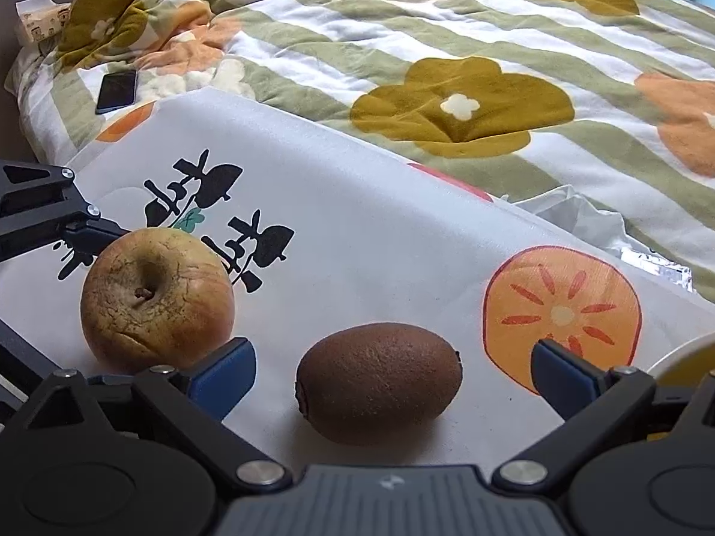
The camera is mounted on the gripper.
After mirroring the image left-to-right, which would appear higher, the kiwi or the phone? the phone
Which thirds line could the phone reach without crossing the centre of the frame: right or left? left
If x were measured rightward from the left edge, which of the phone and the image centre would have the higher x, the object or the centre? the centre
